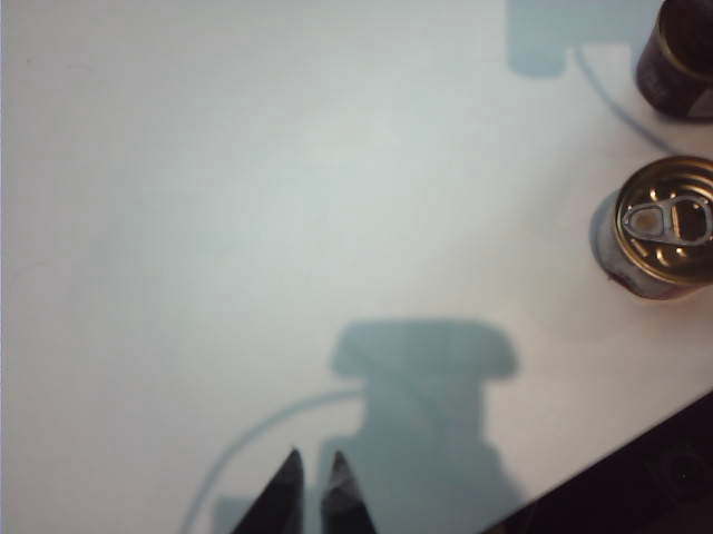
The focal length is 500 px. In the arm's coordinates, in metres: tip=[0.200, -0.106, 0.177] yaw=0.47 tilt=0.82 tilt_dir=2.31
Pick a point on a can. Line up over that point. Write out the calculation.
Can: pixel (652, 236)
Where the gripper would land: (436, 437)
Offset right in the picture: about 0.093 m
Offset up in the picture: about 0.081 m
Picture right, in the arm's axes = (cos(yaw), sin(yaw)) = (cos(0.47), sin(0.47)) = (0.892, 0.453)
Picture up, in the arm's axes = (-sin(yaw), cos(yaw)) = (-0.453, 0.892)
Move = offset right * picture right + offset up * picture up = 0.093 * (0.892, 0.453) + 0.081 * (-0.453, 0.892) = (0.046, 0.114) m
New position = tip + move = (0.200, -0.106) + (0.046, 0.114) = (0.246, 0.008) m
Distance to move = sqrt(0.046^2 + 0.114^2) = 0.123 m
Lined up already (within 0.02 m)? 0.123 >= 0.02, so no
